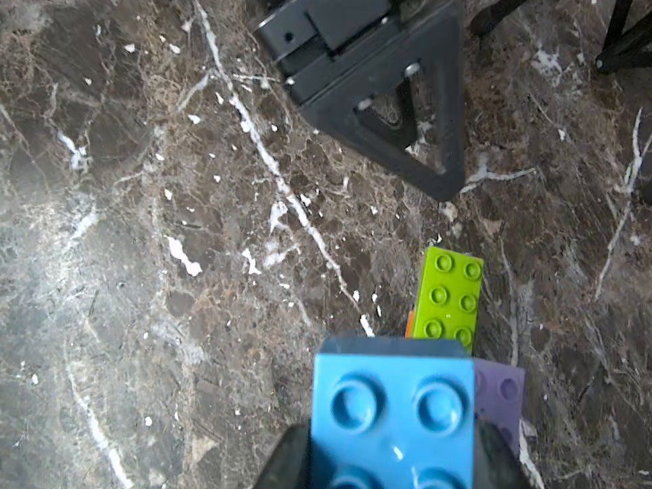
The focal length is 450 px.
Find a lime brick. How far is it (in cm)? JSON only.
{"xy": [445, 316], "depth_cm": 22.8}
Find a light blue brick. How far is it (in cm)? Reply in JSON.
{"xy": [391, 467], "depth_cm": 8.5}
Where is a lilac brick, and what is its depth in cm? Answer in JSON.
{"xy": [498, 381], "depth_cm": 17.3}
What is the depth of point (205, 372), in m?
0.29
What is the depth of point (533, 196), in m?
0.37
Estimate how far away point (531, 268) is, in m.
0.35
